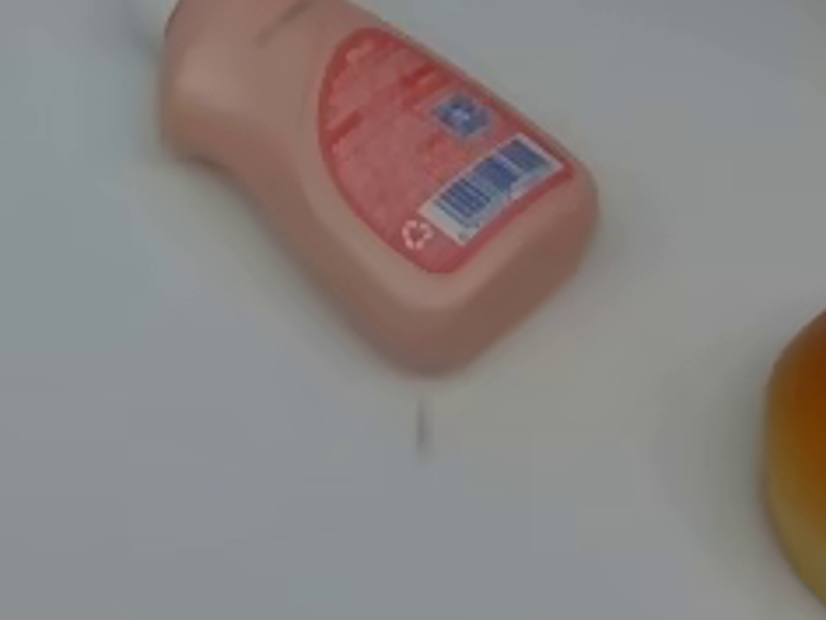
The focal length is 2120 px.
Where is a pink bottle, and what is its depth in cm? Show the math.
Location: (428, 204)
Endpoints: (266, 212), (426, 50)
Size in the image = sqrt((426 - 266)**2 + (212 - 50)**2) = 228 px
Physical size ~ 4.7 cm
Depth = focal length * physical size / size in the image = 2120 * 4.7 / 228 = 43.7 cm
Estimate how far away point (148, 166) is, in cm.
45.4
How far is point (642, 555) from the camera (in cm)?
39.9
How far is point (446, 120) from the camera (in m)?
0.421
